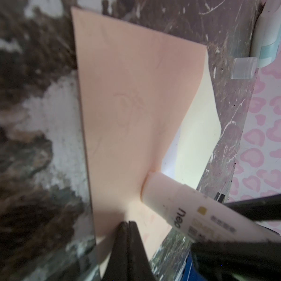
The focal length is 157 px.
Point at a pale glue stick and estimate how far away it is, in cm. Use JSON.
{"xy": [175, 206], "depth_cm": 8.8}
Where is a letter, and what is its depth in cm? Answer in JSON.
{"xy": [172, 156], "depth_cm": 12.6}
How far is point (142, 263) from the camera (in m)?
0.062
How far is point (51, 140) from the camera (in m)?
0.052
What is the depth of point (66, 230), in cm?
6.5
